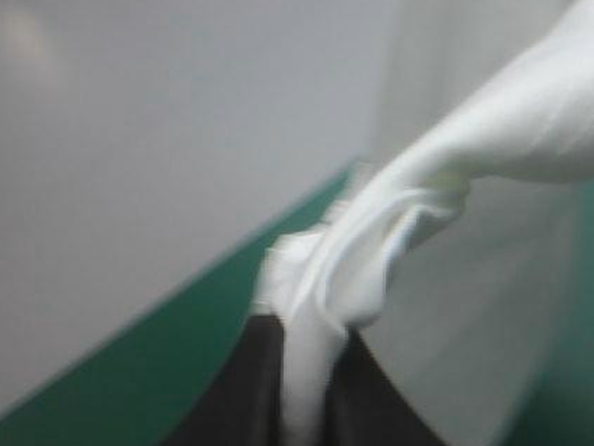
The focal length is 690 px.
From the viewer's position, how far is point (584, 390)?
0.510 m

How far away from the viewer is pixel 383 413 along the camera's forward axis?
86 millimetres

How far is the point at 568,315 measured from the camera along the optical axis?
0.546 meters

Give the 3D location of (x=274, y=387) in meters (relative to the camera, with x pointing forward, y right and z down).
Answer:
(0.096, -0.003, 0.023)

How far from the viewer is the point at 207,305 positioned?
0.727m

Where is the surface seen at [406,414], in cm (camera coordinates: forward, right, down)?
(8.4, 1.3, 2.3)

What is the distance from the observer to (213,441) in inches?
3.21

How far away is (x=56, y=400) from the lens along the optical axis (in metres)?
0.744

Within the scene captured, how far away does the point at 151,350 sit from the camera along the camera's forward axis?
2.382 feet

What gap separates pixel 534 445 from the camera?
1.654 ft

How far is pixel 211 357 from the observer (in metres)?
0.686

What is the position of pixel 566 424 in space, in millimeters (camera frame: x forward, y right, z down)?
(502, 191, 142)

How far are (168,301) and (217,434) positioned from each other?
68.7cm
